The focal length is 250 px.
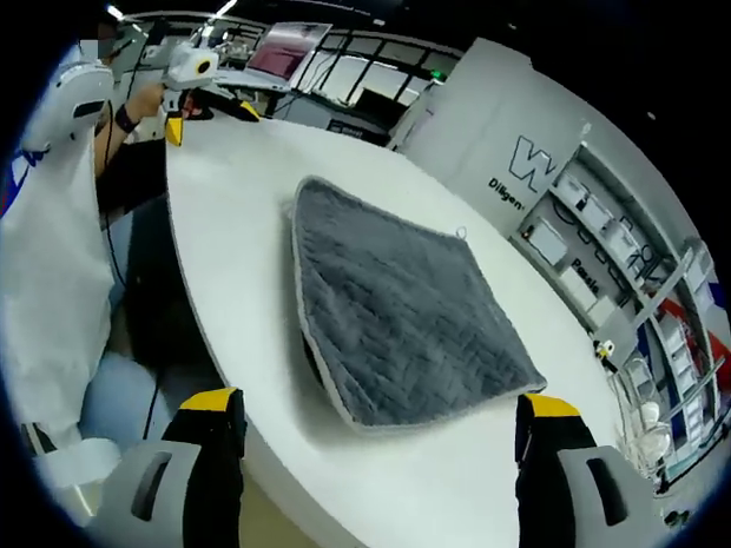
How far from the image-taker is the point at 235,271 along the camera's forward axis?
206 mm

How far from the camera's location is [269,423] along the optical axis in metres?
0.130

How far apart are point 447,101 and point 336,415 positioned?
3.153 metres

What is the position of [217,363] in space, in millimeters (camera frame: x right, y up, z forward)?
(-105, -62, 145)

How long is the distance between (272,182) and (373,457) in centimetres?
38.7

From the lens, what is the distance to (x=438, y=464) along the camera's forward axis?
0.501ft

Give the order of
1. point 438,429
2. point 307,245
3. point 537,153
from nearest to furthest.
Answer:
point 438,429 < point 307,245 < point 537,153

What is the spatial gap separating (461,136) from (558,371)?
9.078 feet

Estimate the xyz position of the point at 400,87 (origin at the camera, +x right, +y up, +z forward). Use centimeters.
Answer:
(53.6, 311.2, 328.3)

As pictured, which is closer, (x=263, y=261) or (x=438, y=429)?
(x=438, y=429)

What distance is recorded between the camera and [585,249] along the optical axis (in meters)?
1.851

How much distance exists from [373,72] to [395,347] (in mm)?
4995

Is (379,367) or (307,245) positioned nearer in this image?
(379,367)

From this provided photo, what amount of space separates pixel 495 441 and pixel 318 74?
625.1 centimetres

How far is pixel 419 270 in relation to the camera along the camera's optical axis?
0.341 m

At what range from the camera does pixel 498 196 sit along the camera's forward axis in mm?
2396

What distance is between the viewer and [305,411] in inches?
5.83

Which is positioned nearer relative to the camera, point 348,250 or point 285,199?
point 348,250

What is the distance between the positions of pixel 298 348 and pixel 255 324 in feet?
0.129

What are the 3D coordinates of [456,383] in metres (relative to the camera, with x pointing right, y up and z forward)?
(0.091, -0.110, 0.222)

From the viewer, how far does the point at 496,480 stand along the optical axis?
153 mm

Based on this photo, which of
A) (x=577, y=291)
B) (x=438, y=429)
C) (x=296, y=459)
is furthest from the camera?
(x=577, y=291)

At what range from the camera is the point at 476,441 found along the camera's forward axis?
18.4cm
